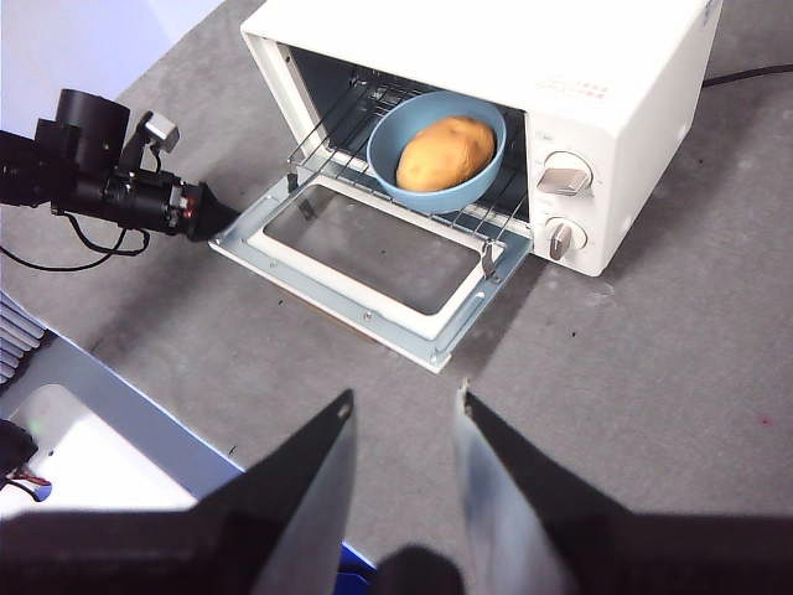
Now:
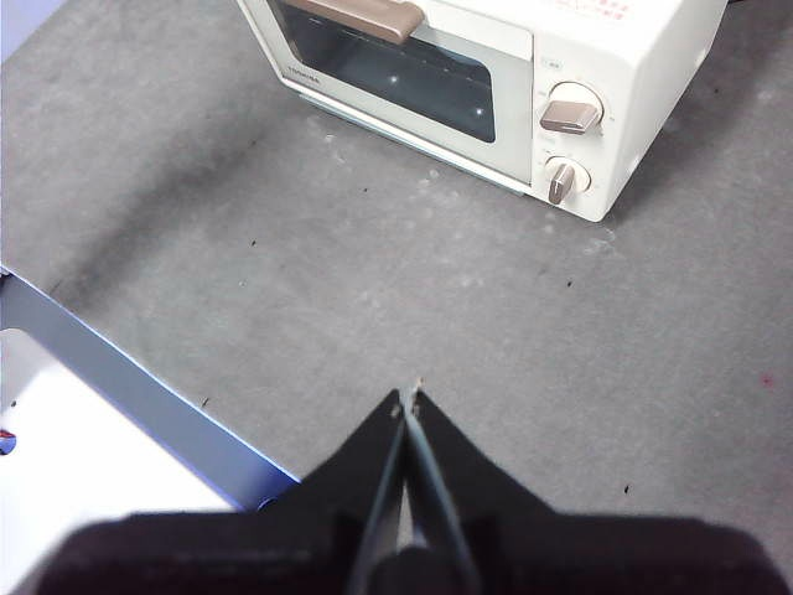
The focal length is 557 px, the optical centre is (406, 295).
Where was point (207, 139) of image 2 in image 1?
[240, 211]
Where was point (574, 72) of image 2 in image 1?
[564, 143]
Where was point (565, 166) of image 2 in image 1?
[563, 225]
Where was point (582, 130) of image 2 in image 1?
[574, 192]
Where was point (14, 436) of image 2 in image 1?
[49, 484]
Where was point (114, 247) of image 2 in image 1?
[152, 308]
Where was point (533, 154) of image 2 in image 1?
[534, 216]
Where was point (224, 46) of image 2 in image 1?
[258, 132]
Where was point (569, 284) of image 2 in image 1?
[573, 334]
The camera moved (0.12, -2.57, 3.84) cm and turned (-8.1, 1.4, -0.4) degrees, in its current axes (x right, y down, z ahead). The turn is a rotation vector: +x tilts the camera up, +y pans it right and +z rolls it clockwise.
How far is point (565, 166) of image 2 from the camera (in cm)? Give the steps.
Match in image 1: (563, 225)
Lens distortion: small
Corrected for the turn = (563, 225) rotated by (8.1, -1.4, 0.4) degrees = (553, 145)
Shift in y = 145 − 166 = -21 px
Pixels from centre = 145 − 295 = -150 px
Depth = (focal length × move down − pixels from centre × move ahead) ÷ shift = (557 × (-2.57) − (-150) × 3.84) ÷ (-21) = (-1431.49 − (-576)) ÷ (-21) = -855.49 ÷ (-21) = 40.7 cm
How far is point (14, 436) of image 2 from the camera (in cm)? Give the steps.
Match in image 1: (49, 484)
Lens distortion: small
Corrected for the turn = (49, 484) rotated by (8.1, -1.4, 0.4) degrees = (42, 399)
Shift in y = 399 − 436 = -37 px
Pixels from centre = 399 − 295 = 104 px
Depth = (focal length × move down − pixels from centre × move ahead) ÷ shift = (557 × (-2.57) − 104 × 3.84) ÷ (-37) = (-1431.49 − 399.36) ÷ (-37) = -1830.85 ÷ (-37) = 49.5 cm
